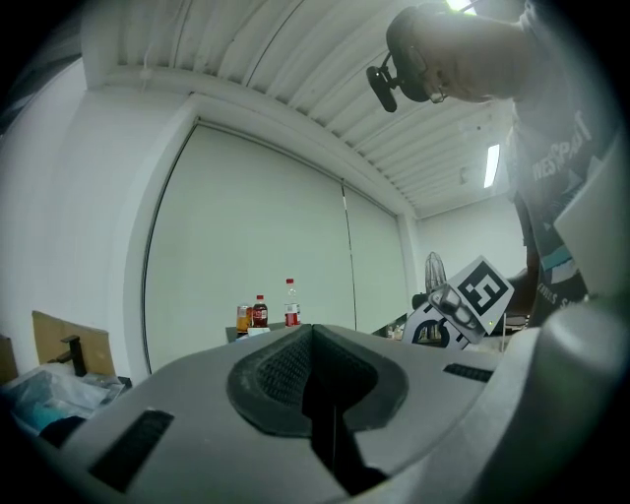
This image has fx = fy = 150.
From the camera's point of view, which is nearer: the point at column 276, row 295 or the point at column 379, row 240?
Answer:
point at column 276, row 295
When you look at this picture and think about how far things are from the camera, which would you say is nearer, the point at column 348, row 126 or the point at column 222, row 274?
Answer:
point at column 222, row 274
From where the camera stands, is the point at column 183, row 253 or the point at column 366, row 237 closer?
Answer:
point at column 183, row 253
